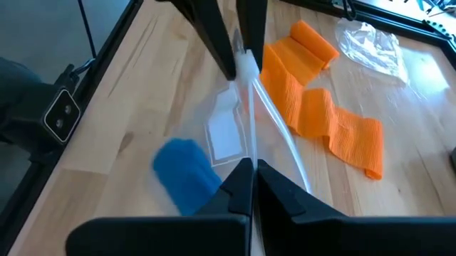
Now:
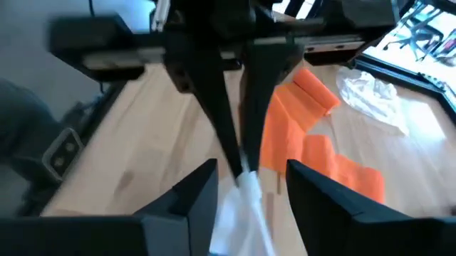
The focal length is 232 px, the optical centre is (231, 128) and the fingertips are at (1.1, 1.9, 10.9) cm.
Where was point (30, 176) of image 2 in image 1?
[32, 139]
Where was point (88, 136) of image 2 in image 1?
[85, 102]
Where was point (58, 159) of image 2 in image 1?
[57, 121]
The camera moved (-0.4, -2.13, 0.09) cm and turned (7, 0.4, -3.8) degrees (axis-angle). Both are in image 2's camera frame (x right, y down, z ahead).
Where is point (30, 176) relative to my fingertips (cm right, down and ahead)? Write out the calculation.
In image 1: (32, 139)
Lens distortion: small
Corrected for the turn = (32, 139) rotated by (-7, -0.4, 3.8) degrees = (26, 154)
Parallax in y = 154 − 176 = -22 px
Pixels from centre = 154 − 128 = 26 px
Depth = (focal length × move down − pixels from centre × move ahead) / parallax = (232 × (-2.13) − 26 × 0.09) / (-22) = (-494.16 − 2.34) / (-22) = -496.5 / (-22) = 22.6 cm
Right of the camera ≈ -19.9 cm
Down from the camera ≈ 4.7 cm
Offset = (right, down, depth) − fingertips = (-19.9, 4.7, 22.6) − (1.1, 1.9, 10.9) = (-21.0, 2.8, 11.7) cm
Would the fingertips close on that exact spot? no
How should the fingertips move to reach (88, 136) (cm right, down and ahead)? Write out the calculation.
In image 1: (85, 102)
Lens distortion: small, but there's too little parallax to triangulate reliably
Estimated depth ≈ 27.8 cm
Right of the camera ≈ -17.4 cm
Down from the camera ≈ 1.0 cm
Offset = (right, down, depth) − fingertips = (-17.4, 1.0, 27.8) − (1.1, 1.9, 10.9) = (-18.5, -0.9, 16.9) cm
Would the fingertips close on that exact spot? no
